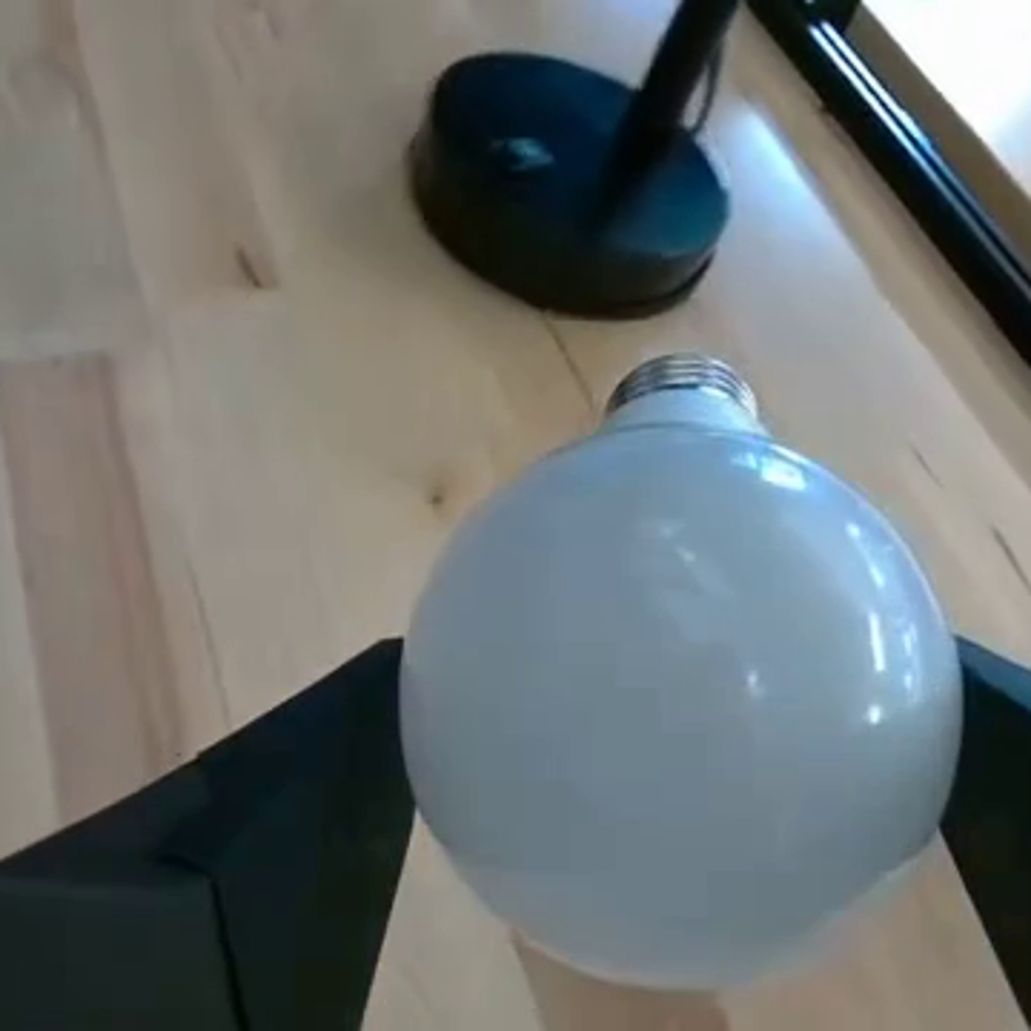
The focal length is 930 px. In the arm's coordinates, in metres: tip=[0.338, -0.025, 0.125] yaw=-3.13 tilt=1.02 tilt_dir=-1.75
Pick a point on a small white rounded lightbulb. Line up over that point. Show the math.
Small white rounded lightbulb: pixel (677, 711)
Spot straight below the gripper: (676, 680)
Offset right in the picture ≈ -0.008 m
Offset up in the picture ≈ -0.014 m
Picture right, in the arm's axes = (cos(yaw), sin(yaw)) = (cos(-3.13), sin(-3.13)) = (-1.000, -0.012)
Picture up, in the arm's axes = (-sin(yaw), cos(yaw)) = (0.012, -1.000)
Move = offset right × picture right + offset up × picture up = -0.008 × (-1.000, -0.012) + (-0.014) × (0.012, -1.000) = (0.008, 0.014) m
Target = tip + move = (0.338, -0.025) + (0.008, 0.014) = (0.346, -0.011) m
Distance to move = √(0.008² + 0.014²) = 0.016 m
Already lined up (within 0.02 m)? 0.016 < 0.02, so yes
